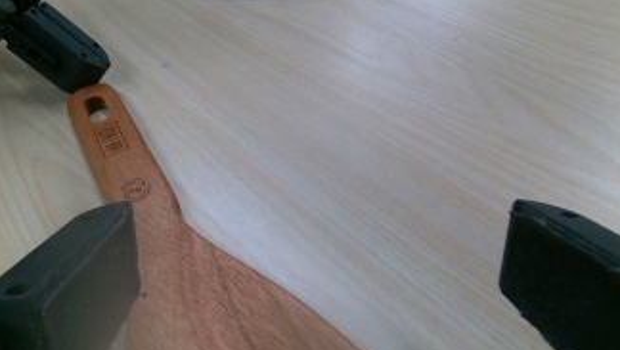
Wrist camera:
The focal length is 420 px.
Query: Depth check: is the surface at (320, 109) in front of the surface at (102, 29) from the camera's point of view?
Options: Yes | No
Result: Yes
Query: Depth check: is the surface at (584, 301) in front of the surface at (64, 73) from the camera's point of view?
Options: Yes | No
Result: Yes
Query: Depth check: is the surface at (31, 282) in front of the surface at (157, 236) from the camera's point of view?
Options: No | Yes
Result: Yes
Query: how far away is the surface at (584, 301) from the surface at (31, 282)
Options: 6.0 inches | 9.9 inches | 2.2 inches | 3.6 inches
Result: 3.6 inches
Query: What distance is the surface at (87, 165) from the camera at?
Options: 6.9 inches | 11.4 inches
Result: 6.9 inches
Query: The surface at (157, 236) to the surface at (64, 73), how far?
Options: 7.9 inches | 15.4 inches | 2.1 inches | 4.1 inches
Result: 4.1 inches
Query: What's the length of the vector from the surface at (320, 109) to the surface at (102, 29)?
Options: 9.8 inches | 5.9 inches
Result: 5.9 inches
